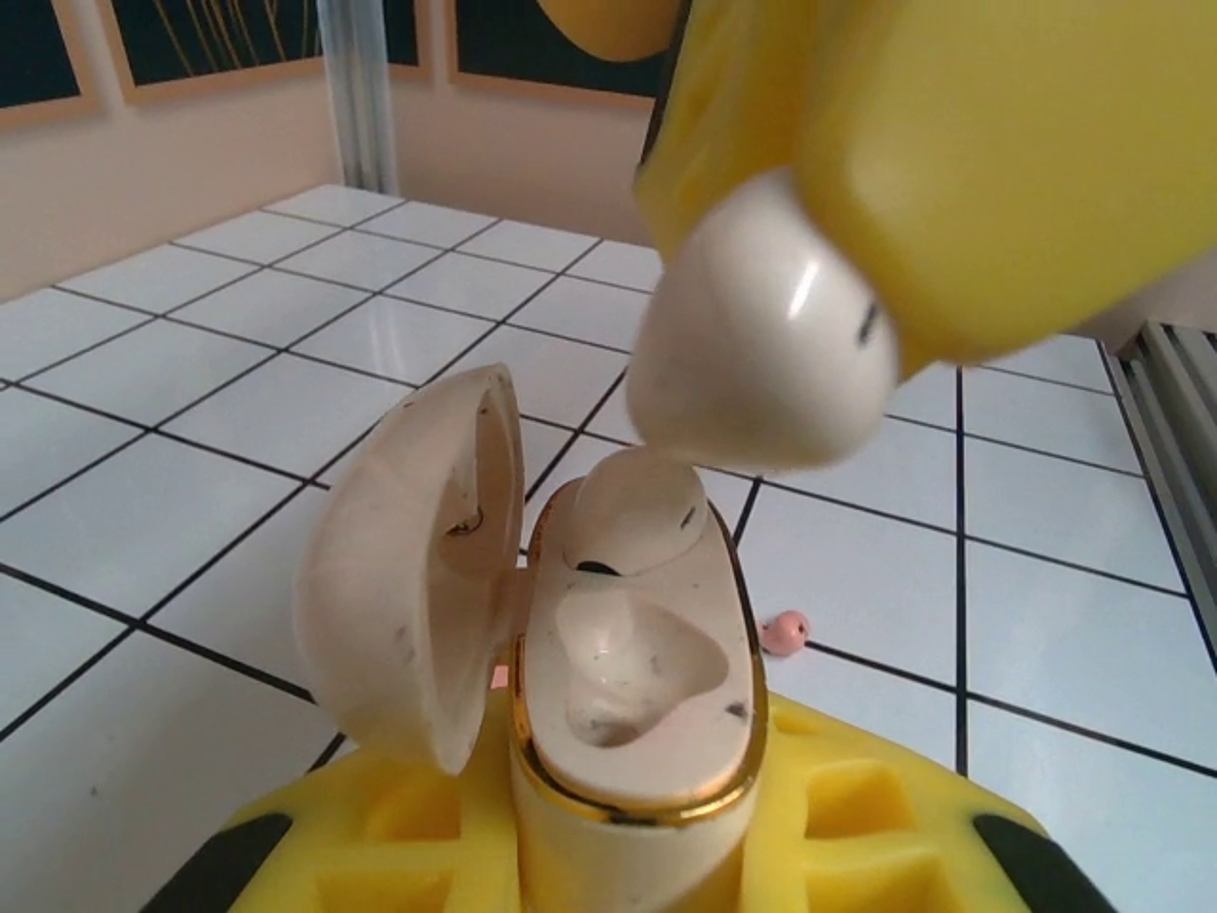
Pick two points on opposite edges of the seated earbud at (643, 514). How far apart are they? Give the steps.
Actual size ~ 1.5 cm
Opposite edges: (574, 503), (704, 524)
Size in the image = sqrt((704 - 574)**2 + (524 - 503)**2) = 132 px
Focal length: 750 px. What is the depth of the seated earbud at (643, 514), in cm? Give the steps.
Depth = focal length * actual size / size in the image = 750 * 1.5 / 132 = 8.5 cm
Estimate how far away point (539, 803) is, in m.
0.058
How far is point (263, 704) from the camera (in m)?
0.261
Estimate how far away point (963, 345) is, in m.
0.041
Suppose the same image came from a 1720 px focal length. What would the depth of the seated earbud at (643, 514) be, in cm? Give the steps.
Depth = focal length * actual size / size in the image = 1720 * 1.5 / 132 = 19.5 cm
